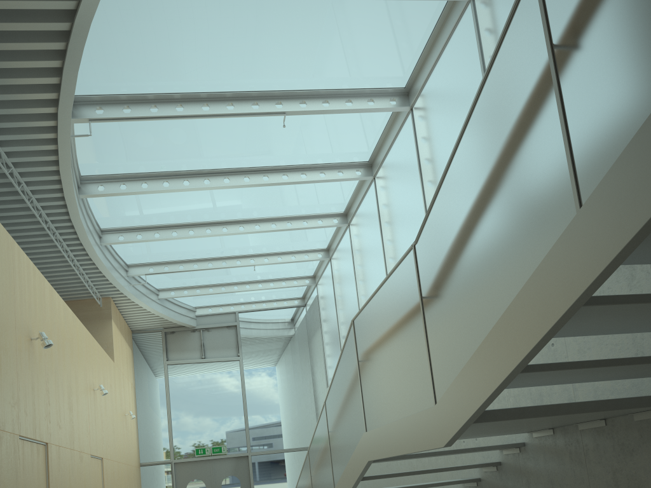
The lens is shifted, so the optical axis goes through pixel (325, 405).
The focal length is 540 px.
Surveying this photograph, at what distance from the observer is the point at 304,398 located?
49.0ft

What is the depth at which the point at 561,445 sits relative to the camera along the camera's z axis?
4.51 meters

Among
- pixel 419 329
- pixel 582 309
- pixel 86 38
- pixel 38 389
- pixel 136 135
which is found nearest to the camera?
pixel 582 309

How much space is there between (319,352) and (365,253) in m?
4.64

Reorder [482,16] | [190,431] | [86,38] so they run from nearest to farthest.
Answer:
[86,38] → [482,16] → [190,431]

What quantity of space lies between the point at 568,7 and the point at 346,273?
911cm

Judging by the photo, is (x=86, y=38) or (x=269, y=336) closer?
(x=86, y=38)

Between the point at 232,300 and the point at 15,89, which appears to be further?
the point at 232,300

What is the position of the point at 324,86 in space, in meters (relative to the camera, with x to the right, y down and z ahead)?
(-0.01, -3.94, 6.66)

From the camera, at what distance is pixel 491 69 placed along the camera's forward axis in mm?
2317

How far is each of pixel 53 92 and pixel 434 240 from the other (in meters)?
4.57

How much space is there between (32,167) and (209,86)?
2334mm

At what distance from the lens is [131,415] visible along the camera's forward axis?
39.4 feet

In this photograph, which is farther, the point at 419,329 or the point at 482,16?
the point at 482,16

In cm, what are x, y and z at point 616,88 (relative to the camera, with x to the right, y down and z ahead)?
(89, -97, 165)

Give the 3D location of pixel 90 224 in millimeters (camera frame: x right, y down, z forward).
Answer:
(-3783, -2916, 8697)

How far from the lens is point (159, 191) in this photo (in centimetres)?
798

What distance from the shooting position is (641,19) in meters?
1.54

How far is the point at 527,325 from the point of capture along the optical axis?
2170mm

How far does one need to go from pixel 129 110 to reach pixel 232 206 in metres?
2.96

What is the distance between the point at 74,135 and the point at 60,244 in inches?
118

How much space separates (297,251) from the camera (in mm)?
11817

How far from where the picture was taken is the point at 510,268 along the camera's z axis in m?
2.29
